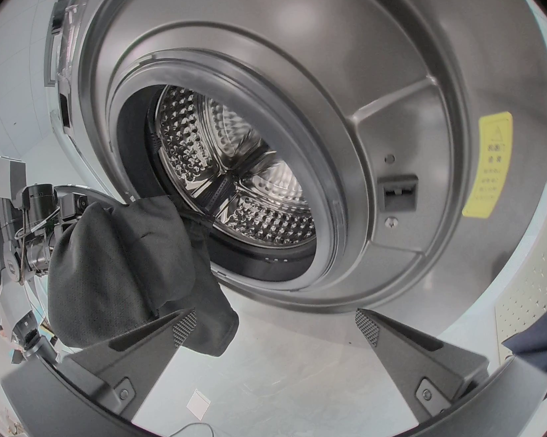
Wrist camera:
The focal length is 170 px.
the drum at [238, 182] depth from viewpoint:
544 mm
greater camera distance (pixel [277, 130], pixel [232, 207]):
Pixel [232, 207]
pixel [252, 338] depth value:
491 mm
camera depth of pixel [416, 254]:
97 mm
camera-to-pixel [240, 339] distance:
505 mm
